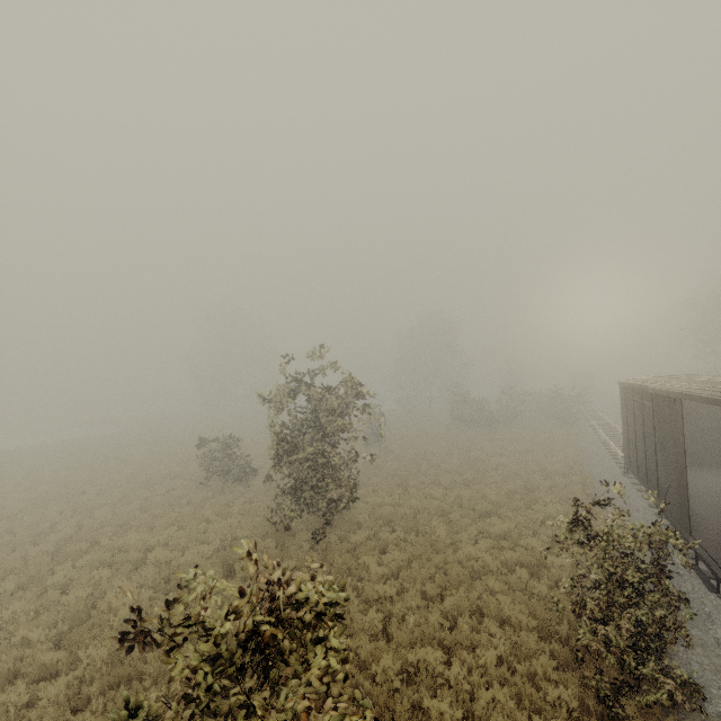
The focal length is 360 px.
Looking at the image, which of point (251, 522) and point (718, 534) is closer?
point (718, 534)

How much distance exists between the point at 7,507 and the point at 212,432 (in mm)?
22947

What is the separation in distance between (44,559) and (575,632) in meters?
15.2

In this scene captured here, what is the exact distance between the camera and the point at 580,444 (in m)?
26.6

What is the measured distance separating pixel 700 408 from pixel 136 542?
22083 mm

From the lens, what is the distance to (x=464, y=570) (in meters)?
10.3

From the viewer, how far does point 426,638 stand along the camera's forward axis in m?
7.77

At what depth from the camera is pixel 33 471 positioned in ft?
76.3

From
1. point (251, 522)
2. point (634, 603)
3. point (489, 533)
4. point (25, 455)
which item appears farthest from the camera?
point (25, 455)

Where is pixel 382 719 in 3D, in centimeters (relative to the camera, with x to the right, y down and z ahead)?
(37, 597, 600)

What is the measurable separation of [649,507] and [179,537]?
58.6 ft

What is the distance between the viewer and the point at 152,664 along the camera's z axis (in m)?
7.54

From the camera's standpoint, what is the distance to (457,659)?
700cm

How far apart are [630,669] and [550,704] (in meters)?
1.96

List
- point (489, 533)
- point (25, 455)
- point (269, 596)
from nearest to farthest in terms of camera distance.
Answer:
point (269, 596) < point (489, 533) < point (25, 455)

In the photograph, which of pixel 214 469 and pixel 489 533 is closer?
pixel 489 533

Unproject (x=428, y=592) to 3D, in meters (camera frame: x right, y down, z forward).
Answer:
(1.81, 6.16, 9.59)

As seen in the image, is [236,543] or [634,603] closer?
[634,603]

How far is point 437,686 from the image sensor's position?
7.04m

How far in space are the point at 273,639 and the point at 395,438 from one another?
91.3 ft

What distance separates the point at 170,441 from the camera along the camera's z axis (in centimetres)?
3294
